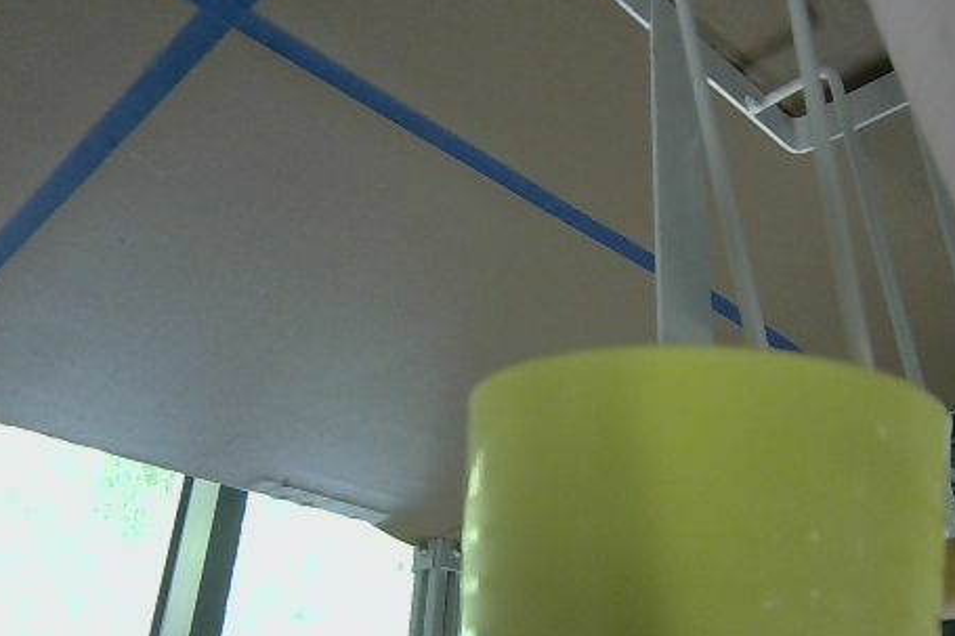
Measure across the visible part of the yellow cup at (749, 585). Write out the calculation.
Physical size ≈ 4.8 cm
Opposite edges: (464, 583), (941, 588)
Size in the image = sqrt((941 - 464)^2 + (588 - 583)^2) = 477 px
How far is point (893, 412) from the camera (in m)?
0.093
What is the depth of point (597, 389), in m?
0.089
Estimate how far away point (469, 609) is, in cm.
10.1
